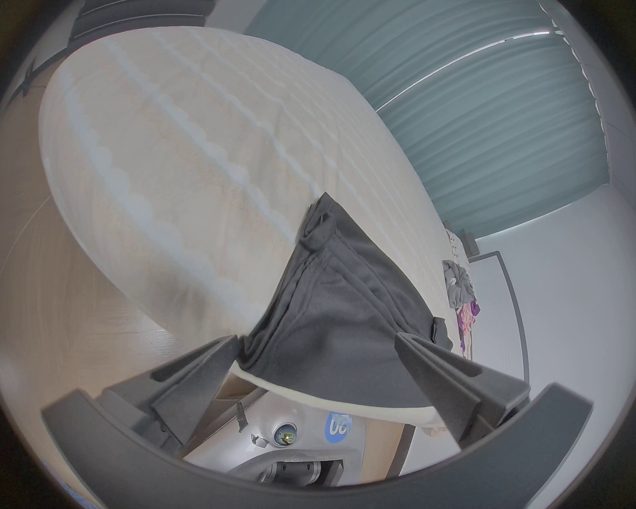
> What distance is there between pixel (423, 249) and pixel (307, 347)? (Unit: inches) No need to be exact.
20
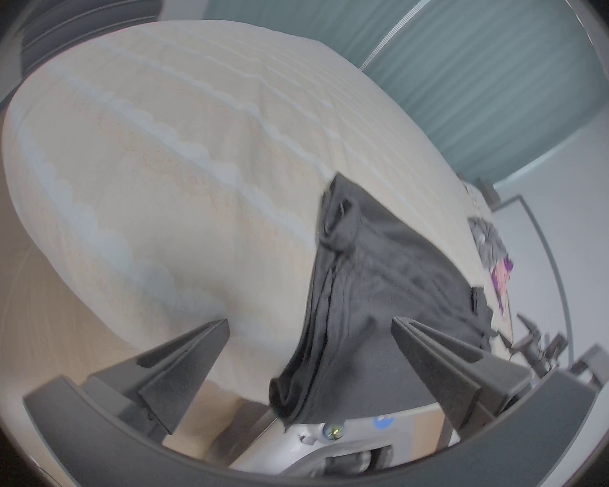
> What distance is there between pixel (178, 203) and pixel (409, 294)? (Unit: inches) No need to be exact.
8
